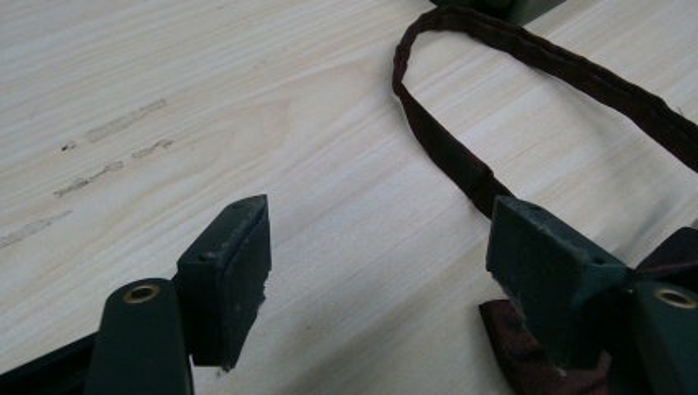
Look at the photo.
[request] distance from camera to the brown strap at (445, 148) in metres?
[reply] 0.157m
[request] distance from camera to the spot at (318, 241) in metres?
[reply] 0.142m
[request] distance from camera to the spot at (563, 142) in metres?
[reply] 0.165m
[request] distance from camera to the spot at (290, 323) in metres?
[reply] 0.127m
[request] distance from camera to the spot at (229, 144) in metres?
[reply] 0.165m
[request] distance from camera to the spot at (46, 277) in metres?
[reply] 0.134m
